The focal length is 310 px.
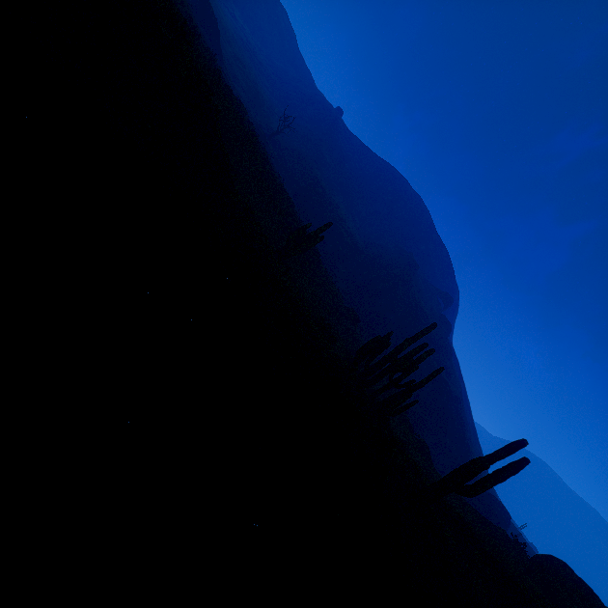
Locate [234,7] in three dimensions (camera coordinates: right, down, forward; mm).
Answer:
(-17298, -74783, 78290)

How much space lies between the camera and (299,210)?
48403 mm

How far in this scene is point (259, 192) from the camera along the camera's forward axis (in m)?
24.0

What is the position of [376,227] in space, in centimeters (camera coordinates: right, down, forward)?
(1774, -1860, 7491)

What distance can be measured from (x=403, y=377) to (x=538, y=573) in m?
12.2

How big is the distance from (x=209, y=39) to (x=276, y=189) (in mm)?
32378

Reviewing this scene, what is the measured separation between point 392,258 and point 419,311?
1292 cm

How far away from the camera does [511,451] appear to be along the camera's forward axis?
843 cm

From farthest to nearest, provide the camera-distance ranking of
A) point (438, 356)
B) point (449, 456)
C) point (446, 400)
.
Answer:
point (438, 356)
point (446, 400)
point (449, 456)

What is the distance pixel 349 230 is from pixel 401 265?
12.7 metres

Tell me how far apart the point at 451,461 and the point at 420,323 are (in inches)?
874

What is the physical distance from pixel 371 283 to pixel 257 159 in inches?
1316

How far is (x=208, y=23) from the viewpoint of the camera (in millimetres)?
41808

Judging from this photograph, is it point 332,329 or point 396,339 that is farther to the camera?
point 396,339

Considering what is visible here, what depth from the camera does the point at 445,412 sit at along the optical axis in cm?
4451

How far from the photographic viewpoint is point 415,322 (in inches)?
2115

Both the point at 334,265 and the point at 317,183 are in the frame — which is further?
the point at 317,183

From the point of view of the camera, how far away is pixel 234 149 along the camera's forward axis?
2096 cm

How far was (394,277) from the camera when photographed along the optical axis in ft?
189

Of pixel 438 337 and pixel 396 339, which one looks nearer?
pixel 396 339

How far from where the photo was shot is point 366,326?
45595 mm

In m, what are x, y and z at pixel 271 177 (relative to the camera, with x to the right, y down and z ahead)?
(-2.73, -10.82, 26.40)

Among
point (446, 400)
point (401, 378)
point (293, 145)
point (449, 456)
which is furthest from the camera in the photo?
point (293, 145)
